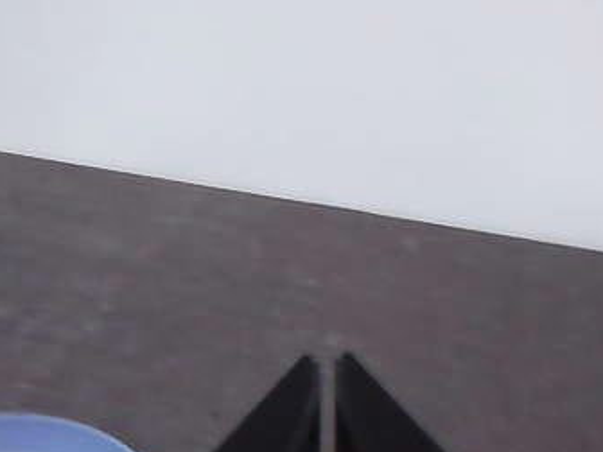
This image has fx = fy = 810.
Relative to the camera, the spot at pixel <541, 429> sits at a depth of 51.7 cm.
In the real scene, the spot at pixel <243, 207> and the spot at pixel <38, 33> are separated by 25.0 cm, point to point.
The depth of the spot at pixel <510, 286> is 66.4 cm.
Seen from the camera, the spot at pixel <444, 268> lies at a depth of 67.9 cm.
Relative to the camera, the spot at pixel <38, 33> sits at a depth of 75.2 cm.
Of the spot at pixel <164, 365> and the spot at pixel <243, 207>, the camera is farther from the spot at pixel <243, 207>.
